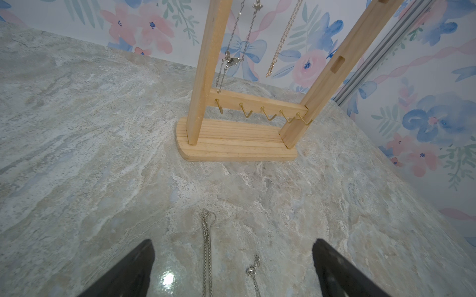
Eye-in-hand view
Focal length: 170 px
Operator: Is the jewelry display stand seen at (x=209, y=139) on the gripper's right or left side?
Robot: left
Operator: Along the approach direction, how far must the gripper still advance to reach the jewelry display stand seen at (x=209, y=139)? Give it in mm.
Robot: 204
